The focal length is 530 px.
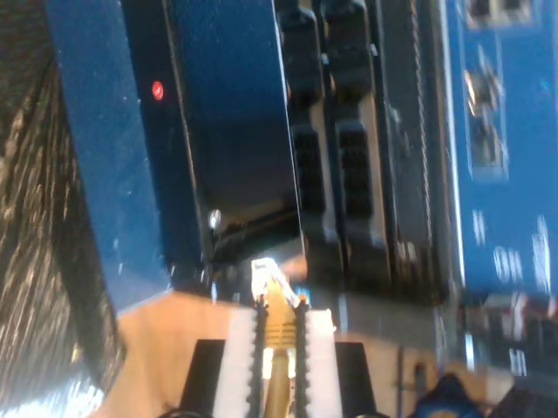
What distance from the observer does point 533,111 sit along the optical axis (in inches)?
8.59

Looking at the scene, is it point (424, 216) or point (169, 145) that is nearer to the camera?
point (424, 216)

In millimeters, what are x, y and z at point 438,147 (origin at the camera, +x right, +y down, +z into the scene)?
(68, -26, 237)

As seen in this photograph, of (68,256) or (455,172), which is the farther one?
(68,256)

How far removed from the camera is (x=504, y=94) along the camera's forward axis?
224mm

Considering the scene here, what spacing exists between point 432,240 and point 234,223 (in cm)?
22.5

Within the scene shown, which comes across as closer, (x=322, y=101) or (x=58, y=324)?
(x=322, y=101)

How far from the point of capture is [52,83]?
29.1 centimetres

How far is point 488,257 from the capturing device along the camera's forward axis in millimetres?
240

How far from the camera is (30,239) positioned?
27.8cm

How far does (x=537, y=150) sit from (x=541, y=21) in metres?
0.05

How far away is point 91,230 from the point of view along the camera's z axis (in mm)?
308

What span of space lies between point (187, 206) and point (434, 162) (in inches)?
7.42

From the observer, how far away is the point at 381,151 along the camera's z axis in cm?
25.2

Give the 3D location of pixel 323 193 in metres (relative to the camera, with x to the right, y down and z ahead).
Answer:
(0.020, -0.007, 0.276)

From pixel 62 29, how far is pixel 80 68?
2.5 centimetres

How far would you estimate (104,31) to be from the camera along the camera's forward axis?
35.0cm

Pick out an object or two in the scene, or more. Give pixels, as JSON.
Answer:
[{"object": "cable", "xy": [277, 357]}, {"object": "clear plug", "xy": [268, 277]}]
